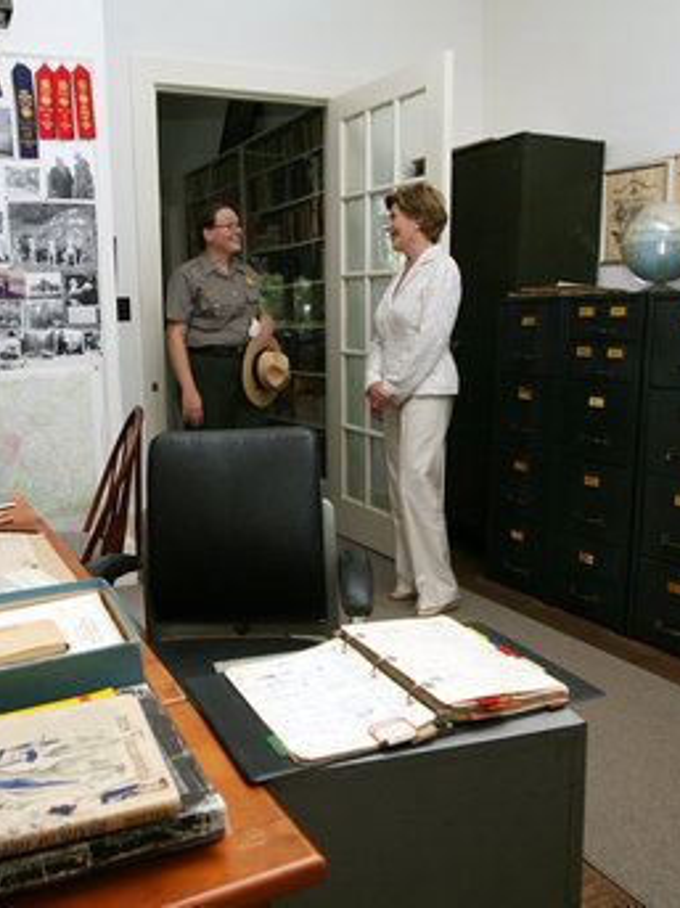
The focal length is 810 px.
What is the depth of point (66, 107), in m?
3.193
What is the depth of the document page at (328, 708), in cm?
108.5
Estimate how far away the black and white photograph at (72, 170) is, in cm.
323.6
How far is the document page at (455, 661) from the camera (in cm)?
117.5
